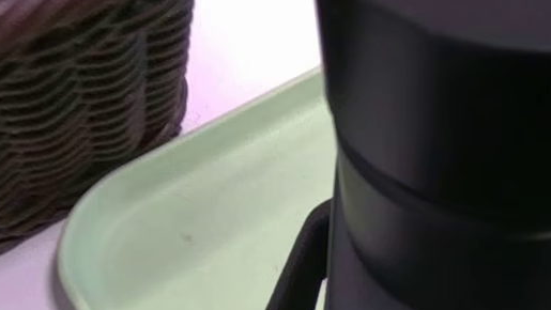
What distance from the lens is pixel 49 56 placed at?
0.594 feet

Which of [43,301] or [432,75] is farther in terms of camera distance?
[43,301]

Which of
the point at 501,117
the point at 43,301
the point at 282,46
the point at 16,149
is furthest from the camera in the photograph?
the point at 282,46

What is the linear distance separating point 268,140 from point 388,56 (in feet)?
0.633

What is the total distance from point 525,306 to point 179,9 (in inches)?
5.60

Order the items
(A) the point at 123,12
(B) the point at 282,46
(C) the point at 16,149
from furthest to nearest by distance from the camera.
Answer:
(B) the point at 282,46, (C) the point at 16,149, (A) the point at 123,12

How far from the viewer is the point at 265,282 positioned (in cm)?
21.8

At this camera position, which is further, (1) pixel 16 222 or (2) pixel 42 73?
(1) pixel 16 222

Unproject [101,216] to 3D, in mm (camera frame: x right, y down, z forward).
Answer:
(-56, 21, 239)

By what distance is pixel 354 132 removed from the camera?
0.080 metres

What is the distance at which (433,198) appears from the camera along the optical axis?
7.7cm

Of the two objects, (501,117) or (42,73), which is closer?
(501,117)

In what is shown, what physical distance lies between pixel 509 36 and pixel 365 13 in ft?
0.046

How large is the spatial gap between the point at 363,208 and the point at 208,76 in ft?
0.693

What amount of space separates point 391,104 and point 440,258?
2.4cm

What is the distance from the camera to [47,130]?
208mm

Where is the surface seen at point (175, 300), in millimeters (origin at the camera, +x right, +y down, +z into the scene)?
(-30, 45, 218)

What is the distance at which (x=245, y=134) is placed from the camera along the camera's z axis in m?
0.260

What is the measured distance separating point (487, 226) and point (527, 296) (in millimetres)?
16

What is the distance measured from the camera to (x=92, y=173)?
242 millimetres

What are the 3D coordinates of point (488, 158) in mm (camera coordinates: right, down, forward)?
(22, 0, 69)

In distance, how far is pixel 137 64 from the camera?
20.9 centimetres

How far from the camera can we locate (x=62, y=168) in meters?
0.228
